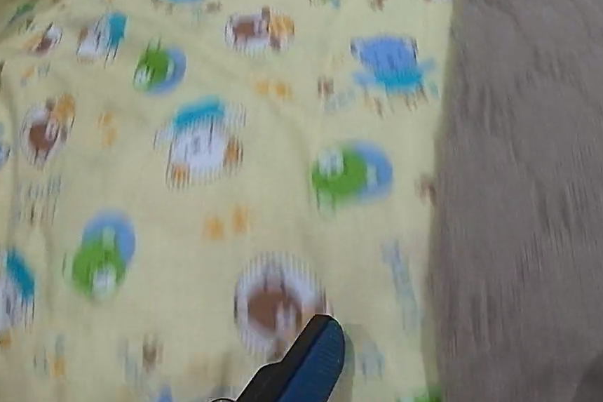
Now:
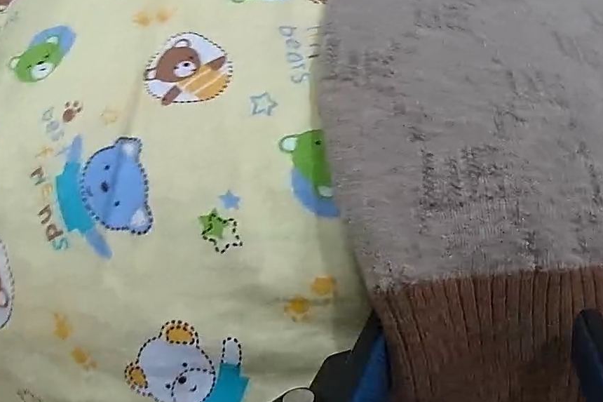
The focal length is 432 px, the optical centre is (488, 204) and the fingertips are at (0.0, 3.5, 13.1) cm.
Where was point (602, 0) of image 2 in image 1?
out of view
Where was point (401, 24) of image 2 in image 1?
[525, 234]
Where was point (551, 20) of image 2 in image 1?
out of view
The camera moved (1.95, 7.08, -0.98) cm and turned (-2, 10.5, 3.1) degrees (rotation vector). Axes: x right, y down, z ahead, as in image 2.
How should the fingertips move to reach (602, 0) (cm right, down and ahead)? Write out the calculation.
Same point in image 1: out of view, so can't triangulate
Depth by eye ~ 22.3 cm
Right of the camera ~ 6.6 cm
Down from the camera ~ -11.8 cm
From the fingertips = (right, down, depth) - fingertips = (6.6, -11.8, 22.3) - (0.0, 3.5, 13.1) = (6.6, -15.3, 9.2) cm
Between the fingers? no
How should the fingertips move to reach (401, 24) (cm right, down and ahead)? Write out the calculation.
Same point in image 1: (525, 234)
Lens distortion: noticeable, but triangulation still works here
Corrected for the turn = (525, 234) rotated by (2, -10.5, -3.1) degrees = (447, 219)
Disparity in y = 219 - 24 = 195 px
Pixels from centre = 219 - 204 = 15 px
Depth = (focal length * move down - pixels from centre * move ahead) / disparity = (432 * 7.08 - 15 * (-0.98)) / 195 = (3058.56 - (-14.7)) / 195 = 3073.26 / 195 = 15.8 cm
Right of the camera ~ -3.4 cm
Down from the camera ~ -7.1 cm
From the fingertips = (right, down, depth) - fingertips = (-3.4, -7.1, 15.8) - (0.0, 3.5, 13.1) = (-3.4, -10.6, 2.7) cm
Between the fingers? no
